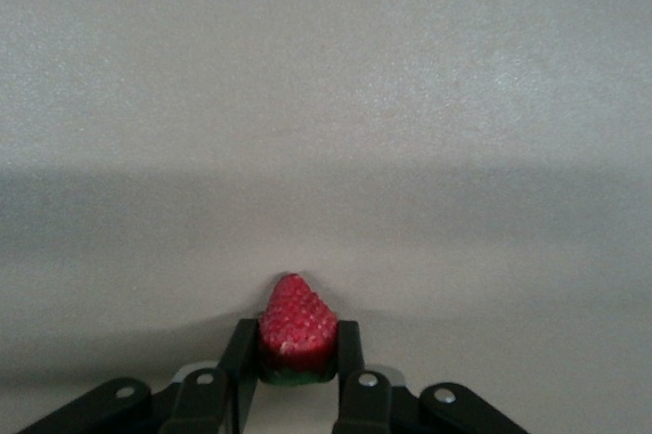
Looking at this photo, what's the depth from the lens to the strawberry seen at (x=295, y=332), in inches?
About 5.6 in.
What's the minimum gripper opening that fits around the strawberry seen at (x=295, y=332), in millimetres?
About 27 mm.
